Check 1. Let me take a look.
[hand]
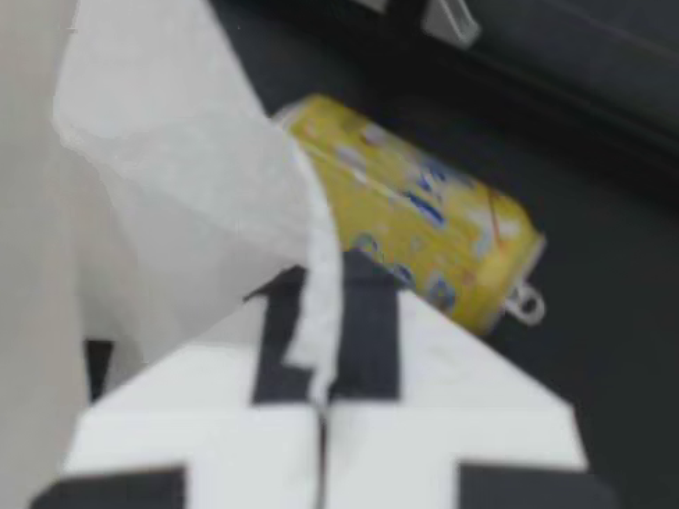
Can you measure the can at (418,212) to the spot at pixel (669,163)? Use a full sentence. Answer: The 3D distance between the can at (418,212) and the spot at pixel (669,163) comes to 20.6 cm.
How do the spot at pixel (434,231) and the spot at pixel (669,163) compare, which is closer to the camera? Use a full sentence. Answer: Weighing the spot at pixel (434,231) against the spot at pixel (669,163) for camera distance, the nearer is the spot at pixel (434,231).
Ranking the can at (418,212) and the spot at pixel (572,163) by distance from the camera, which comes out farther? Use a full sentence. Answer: Of the pair the can at (418,212) and the spot at pixel (572,163), the one farther out is the spot at pixel (572,163).
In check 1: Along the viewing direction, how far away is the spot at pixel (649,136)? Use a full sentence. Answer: Judging by eye, the spot at pixel (649,136) is 49.3 cm from the camera.
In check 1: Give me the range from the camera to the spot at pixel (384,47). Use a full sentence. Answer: The photo places the spot at pixel (384,47) at a depth of 51.4 cm.
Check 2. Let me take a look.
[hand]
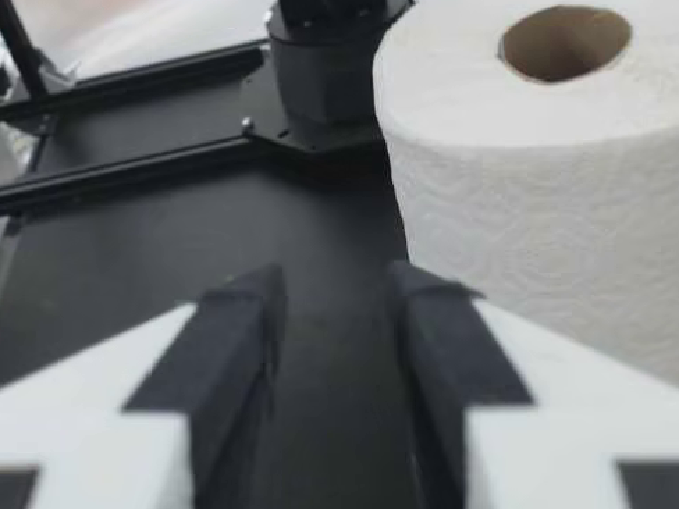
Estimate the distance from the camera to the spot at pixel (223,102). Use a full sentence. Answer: From the lens, the spot at pixel (223,102) is about 91.2 cm away.
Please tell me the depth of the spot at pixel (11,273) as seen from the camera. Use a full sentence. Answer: The distance between the lens and the spot at pixel (11,273) is 73.2 cm.
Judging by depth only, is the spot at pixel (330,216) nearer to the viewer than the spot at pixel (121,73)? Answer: yes
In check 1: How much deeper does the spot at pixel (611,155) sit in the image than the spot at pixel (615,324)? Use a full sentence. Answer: Compared with the spot at pixel (615,324), the spot at pixel (611,155) is farther from the lens by 7.9 cm.
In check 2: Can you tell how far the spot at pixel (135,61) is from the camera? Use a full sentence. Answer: The photo places the spot at pixel (135,61) at a depth of 101.3 cm.
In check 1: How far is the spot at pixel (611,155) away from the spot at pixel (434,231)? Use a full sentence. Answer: Going straight from the spot at pixel (611,155) to the spot at pixel (434,231) covers 18.7 cm.
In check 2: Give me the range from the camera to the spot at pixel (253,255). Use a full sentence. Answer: The distance between the lens and the spot at pixel (253,255) is 69.2 cm.
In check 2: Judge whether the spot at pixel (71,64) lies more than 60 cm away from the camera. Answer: yes
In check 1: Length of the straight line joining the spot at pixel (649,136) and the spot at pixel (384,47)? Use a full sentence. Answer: Going straight from the spot at pixel (649,136) to the spot at pixel (384,47) covers 15.6 cm.
